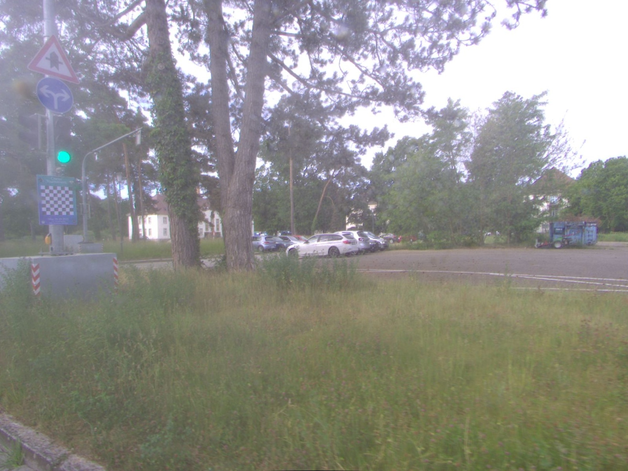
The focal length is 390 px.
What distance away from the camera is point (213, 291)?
6.93 metres

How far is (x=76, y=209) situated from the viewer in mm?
7268

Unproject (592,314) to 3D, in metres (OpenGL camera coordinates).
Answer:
(3.61, -0.99, -4.99)

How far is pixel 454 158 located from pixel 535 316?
2324 cm

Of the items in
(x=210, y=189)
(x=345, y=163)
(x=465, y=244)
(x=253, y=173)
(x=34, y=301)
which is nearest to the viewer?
(x=34, y=301)

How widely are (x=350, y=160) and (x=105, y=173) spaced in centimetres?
5877

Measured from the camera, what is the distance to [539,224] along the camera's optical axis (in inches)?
988

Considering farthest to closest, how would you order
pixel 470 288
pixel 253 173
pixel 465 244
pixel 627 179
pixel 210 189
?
pixel 627 179 → pixel 210 189 → pixel 465 244 → pixel 253 173 → pixel 470 288

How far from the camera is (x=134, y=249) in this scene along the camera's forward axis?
84.9 ft

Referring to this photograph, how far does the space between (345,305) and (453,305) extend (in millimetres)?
1632

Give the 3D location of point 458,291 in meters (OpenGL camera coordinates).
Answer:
(2.32, -0.87, -6.19)

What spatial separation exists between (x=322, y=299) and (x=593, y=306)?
3.83m

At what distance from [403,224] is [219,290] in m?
23.4

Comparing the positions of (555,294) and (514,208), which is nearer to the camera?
(555,294)

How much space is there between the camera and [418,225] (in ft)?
96.1

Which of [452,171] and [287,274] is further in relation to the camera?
[452,171]

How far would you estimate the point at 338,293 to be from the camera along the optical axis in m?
7.07

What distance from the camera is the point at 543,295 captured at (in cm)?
631

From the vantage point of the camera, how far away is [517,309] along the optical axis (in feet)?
17.9

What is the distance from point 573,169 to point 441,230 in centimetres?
976

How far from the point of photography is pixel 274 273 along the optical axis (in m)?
7.39

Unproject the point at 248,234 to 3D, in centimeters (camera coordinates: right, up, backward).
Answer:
(-171, 3, -1007)
